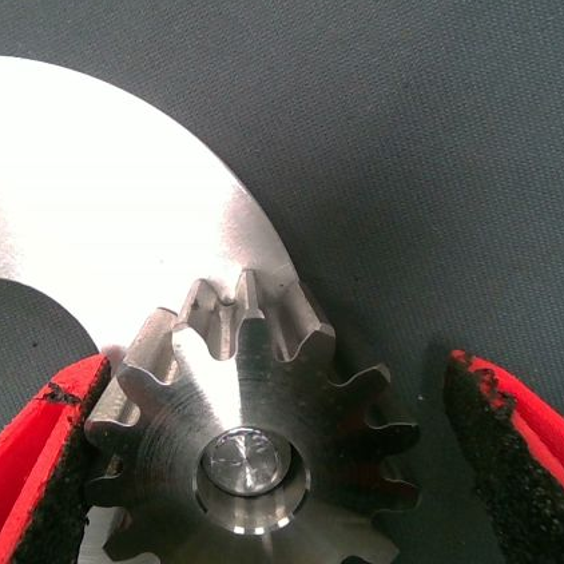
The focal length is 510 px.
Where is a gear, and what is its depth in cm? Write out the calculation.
Location: (249, 453)
Endpoints: (90, 417), (381, 417)
Size in pixels = 381 - 90 = 291 px
True size ~ 4.3 cm
Depth = focal length * true size / size in pixels = 510 * 4.3 / 291 = 7.5 cm
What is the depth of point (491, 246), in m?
0.10
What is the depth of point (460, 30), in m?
0.10
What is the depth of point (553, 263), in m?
0.10
